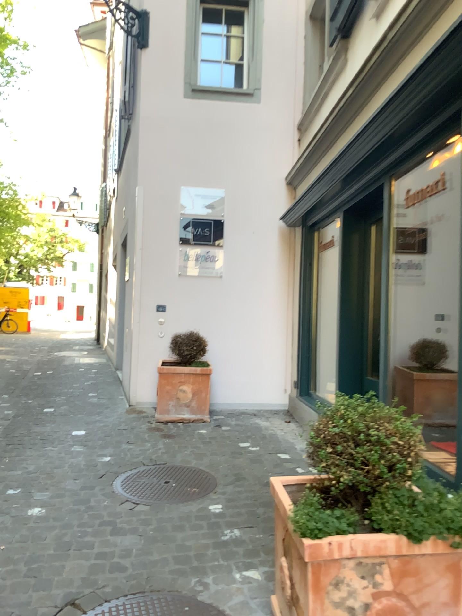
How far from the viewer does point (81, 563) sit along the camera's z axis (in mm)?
2461

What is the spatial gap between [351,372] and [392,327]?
111cm

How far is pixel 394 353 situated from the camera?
3332 mm

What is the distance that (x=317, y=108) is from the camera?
4766 mm

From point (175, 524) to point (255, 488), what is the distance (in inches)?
27.6

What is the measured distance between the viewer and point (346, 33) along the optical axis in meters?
4.05

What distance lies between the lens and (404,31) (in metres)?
2.82

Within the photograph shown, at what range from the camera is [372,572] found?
163 cm

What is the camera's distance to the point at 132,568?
2430 millimetres

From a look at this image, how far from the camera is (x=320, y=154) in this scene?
459cm

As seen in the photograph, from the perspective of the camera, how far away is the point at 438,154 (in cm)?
270

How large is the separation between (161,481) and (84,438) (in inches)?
47.6

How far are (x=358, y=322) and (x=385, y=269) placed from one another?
1.05 m

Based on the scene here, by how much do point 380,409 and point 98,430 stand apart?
11.0 feet

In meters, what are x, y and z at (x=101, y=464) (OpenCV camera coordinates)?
(-0.97, 1.17, 3.80)

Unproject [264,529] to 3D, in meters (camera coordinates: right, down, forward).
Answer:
(0.18, 1.23, 2.84)

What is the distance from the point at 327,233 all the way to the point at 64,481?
3117mm

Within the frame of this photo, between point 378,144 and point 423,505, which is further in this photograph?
point 378,144

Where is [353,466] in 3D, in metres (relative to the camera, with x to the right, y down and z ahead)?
(0.42, 0.56, 1.78)
